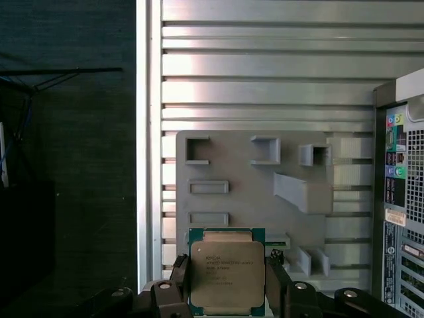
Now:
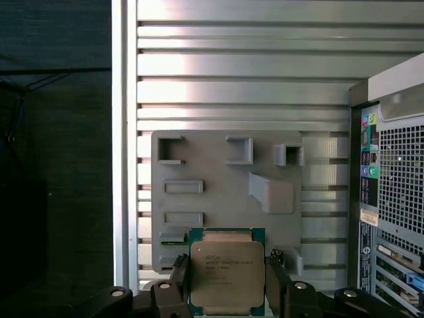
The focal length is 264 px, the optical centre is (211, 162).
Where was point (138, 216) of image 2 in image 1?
[162, 216]
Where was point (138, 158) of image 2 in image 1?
[162, 158]
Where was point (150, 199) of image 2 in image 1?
[174, 200]
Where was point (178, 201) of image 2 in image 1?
[203, 201]
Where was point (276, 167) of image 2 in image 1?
[301, 168]
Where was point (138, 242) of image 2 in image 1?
[162, 243]
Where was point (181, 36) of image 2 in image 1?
[205, 36]
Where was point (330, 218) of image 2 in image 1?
[354, 218]
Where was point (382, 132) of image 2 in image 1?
[410, 132]
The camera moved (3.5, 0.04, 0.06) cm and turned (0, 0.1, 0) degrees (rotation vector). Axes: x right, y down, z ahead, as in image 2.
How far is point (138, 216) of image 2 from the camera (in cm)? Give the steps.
Same point in image 1: (162, 216)
Lens distortion: small
Corrected for the turn = (162, 216) rotated by (0, -0.1, 0) degrees = (162, 216)
Shift in x = 162 - 138 = 24 px
Pixels from centre = 162 - 211 = -49 px
Depth = (focal length × move right - pixels from centre × move ahead) / shift = (264 × 3.5 - (-49) × 0.06) / 24 = (924 - (-2.94)) / 24 = 926.94 / 24 = 38.6 cm
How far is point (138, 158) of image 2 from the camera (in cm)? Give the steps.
Same point in image 1: (162, 158)
Lens distortion: small
Corrected for the turn = (162, 158) rotated by (0, -0.1, 0) degrees = (162, 158)
Shift in x = 162 - 138 = 24 px
Pixels from centre = 162 - 211 = -49 px
Depth = (focal length × move right - pixels from centre × move ahead) / shift = (264 × 3.5 - (-49) × 0.06) / 24 = (924 - (-2.94)) / 24 = 926.94 / 24 = 38.6 cm
